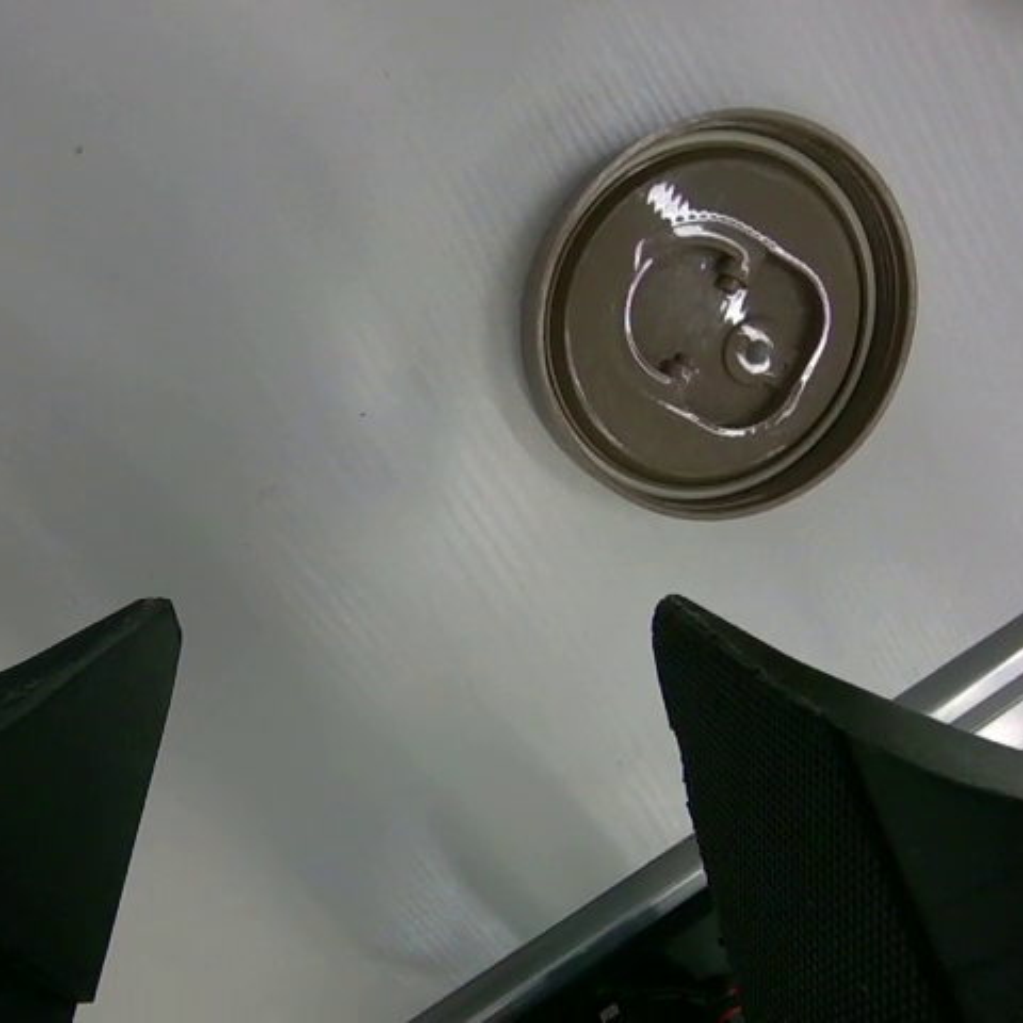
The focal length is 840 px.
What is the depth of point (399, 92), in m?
0.23
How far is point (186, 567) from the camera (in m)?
0.25
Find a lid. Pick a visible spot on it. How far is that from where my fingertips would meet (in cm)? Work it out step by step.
Where the fingertips would meet: at (408, 620), depth ≈ 14.9 cm
Lid: at (721, 314), depth ≈ 25.1 cm
Forward = object depth − fingertip depth = 25.1 − 14.9 = 10.2 cm
Right of the fingertips ≈ 9.5 cm
Down from the fingertips ≈ -7.9 cm
Distance = √(forward² + right² + down²) = √(10.2² + 9.5² + (-7.9)²) = 16.0 cm
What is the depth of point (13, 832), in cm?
9.1
